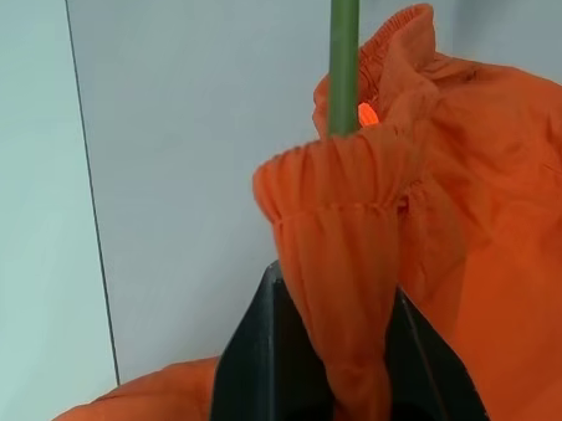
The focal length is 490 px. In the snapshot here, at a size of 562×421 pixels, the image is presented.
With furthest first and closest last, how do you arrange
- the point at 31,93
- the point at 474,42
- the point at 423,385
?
the point at 31,93 → the point at 474,42 → the point at 423,385

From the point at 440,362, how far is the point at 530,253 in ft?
0.510

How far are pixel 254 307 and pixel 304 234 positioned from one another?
12 millimetres

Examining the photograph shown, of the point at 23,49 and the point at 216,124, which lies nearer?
the point at 216,124

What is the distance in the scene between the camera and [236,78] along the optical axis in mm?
334

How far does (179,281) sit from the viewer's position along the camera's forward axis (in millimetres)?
291

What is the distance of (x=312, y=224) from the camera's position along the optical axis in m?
0.064

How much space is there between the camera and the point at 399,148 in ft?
0.228

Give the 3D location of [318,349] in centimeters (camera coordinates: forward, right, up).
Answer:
(6.3, 0.5, -1.8)

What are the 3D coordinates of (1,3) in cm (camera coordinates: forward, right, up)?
(48.5, -27.4, 20.4)

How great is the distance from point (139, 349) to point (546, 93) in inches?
9.69

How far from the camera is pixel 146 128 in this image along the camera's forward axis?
34.9 cm

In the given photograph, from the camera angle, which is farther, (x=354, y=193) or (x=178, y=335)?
(x=178, y=335)

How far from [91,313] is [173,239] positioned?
2.82 inches

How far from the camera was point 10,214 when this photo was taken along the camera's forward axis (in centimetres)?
36.8

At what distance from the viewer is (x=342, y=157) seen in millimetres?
66

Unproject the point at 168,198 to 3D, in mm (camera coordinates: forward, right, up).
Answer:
(318, -73, 8)

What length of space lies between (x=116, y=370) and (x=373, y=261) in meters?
0.260

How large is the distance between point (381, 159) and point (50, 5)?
18.88 inches

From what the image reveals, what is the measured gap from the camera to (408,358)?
2.47 inches

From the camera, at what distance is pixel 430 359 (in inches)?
2.49

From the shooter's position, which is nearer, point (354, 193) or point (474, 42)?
point (354, 193)

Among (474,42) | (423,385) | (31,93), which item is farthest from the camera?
(31,93)
